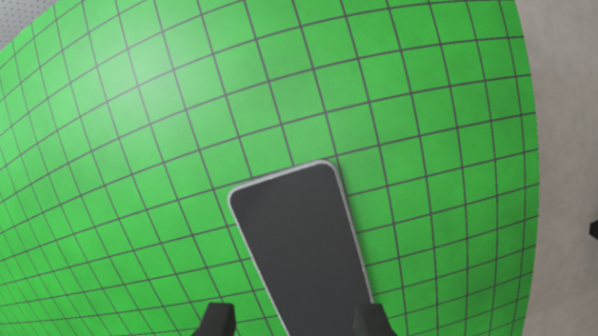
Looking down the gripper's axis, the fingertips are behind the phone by 11 cm.
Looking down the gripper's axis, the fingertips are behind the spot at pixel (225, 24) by 11 cm.
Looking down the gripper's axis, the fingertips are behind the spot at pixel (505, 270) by 11 cm.
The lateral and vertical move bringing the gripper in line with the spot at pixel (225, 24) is 4 cm to the left and 13 cm up.
